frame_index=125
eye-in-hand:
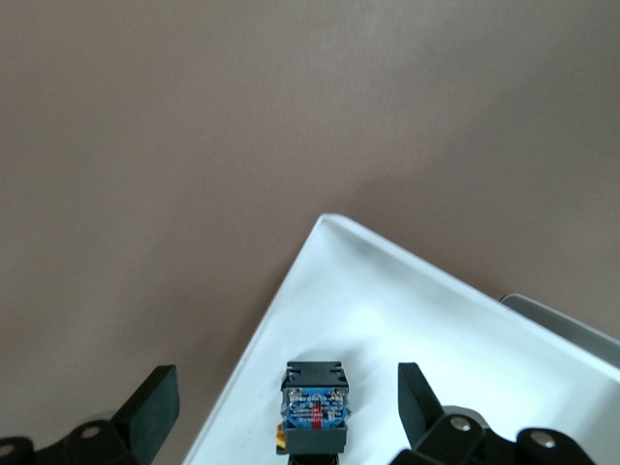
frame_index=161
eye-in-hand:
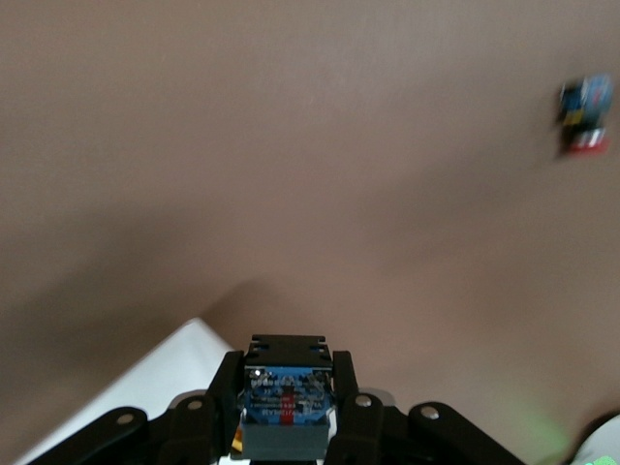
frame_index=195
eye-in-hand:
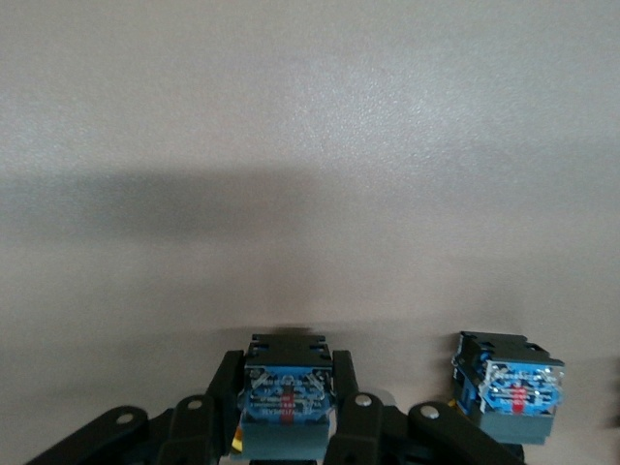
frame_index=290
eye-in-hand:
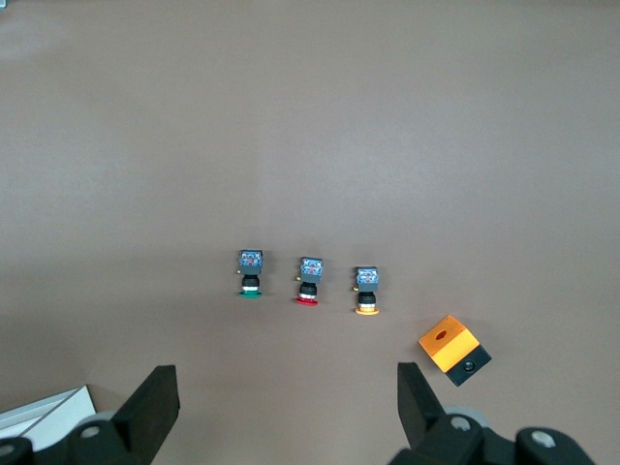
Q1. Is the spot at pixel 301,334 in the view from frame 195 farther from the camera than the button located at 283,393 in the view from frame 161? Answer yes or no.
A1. Yes.

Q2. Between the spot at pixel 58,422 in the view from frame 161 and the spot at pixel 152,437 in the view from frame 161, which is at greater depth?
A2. The spot at pixel 58,422 in the view from frame 161.

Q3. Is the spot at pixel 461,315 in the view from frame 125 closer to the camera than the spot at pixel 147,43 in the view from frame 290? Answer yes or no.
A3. Yes.

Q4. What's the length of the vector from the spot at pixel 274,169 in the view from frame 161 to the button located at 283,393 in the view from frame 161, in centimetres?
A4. About 27.1 centimetres.

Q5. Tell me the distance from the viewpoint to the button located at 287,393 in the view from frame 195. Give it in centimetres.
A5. About 13.8 centimetres.

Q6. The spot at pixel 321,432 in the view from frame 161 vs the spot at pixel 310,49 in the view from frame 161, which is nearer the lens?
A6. The spot at pixel 321,432 in the view from frame 161.

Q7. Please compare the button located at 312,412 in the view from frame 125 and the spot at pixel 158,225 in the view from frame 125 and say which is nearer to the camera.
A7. The button located at 312,412 in the view from frame 125.

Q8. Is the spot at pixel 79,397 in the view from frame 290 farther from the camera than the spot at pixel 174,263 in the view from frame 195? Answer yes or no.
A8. Yes.

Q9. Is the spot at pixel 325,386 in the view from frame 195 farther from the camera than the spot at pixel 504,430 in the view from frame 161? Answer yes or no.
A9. No.

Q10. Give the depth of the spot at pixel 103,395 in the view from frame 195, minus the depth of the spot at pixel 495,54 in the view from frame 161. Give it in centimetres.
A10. -21.4 centimetres.

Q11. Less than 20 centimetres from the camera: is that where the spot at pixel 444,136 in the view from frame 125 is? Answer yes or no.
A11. No.

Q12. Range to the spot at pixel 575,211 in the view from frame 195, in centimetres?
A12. About 16.4 centimetres.

